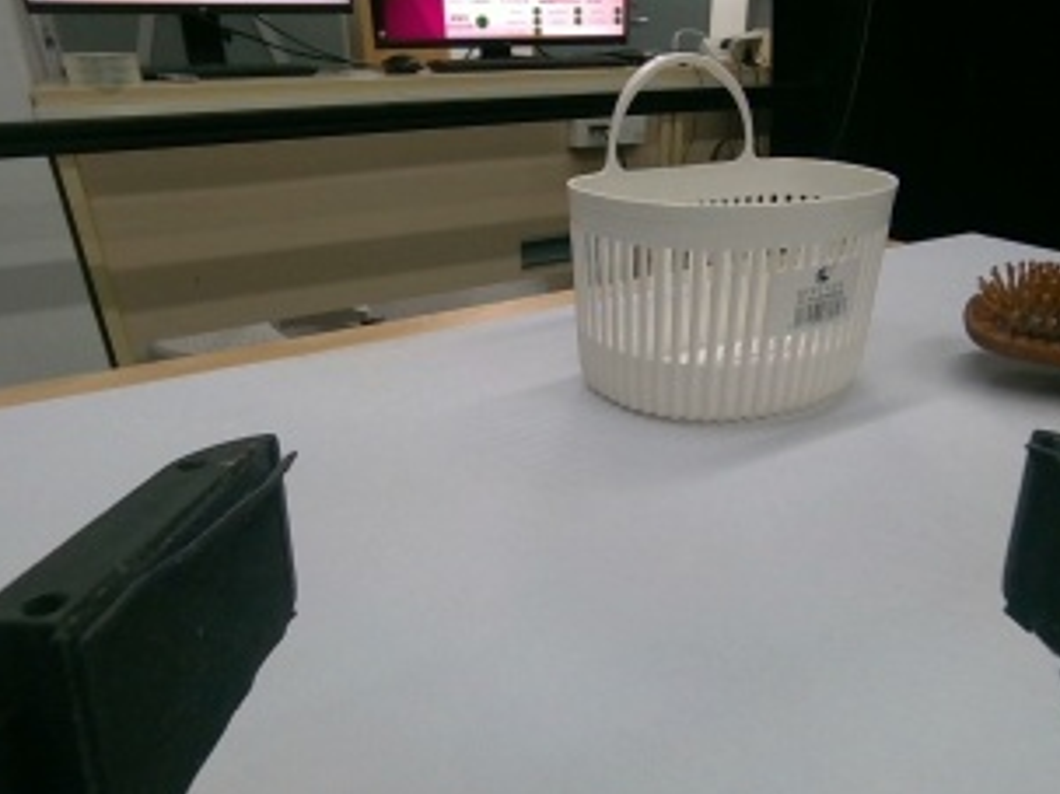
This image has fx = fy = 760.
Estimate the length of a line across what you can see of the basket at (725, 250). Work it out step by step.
True size ≈ 14.0 cm
Edge pixels: (573, 214), (875, 276)
Size in pixels = √((875 − 573)² + (276 − 214)²) = 308 px
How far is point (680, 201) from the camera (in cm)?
41.2
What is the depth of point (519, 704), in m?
0.205
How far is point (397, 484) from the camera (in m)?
0.312
